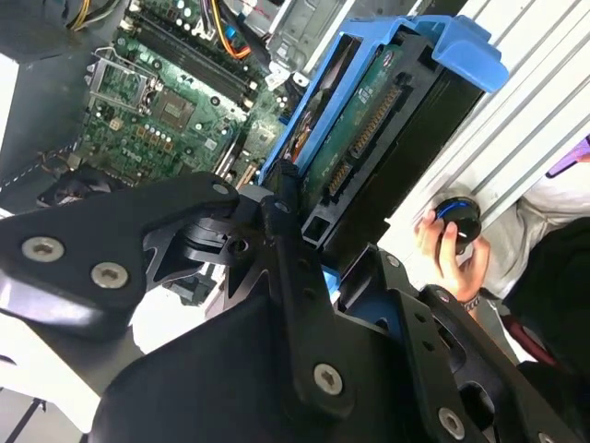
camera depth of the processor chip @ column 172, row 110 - 44.0 cm.
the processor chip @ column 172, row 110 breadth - 4.1 cm.
